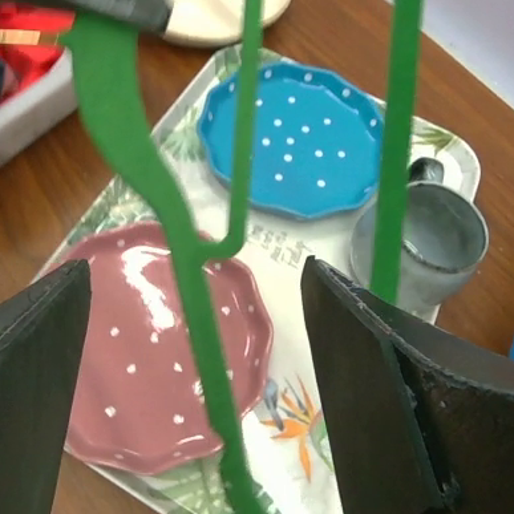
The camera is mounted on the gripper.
Which horizontal direction in the frame should the gripper slide to line up with the pink plate at x=140, y=412? Answer: left
Which sideways direction, as seen in the image, moves the gripper toward the blue dotted plate at x=319, y=126? Answer: right
To get to the pink plate at x=140, y=412, does the blue dotted plate at x=319, y=126 need to travel up or down in the frame? Answer: down
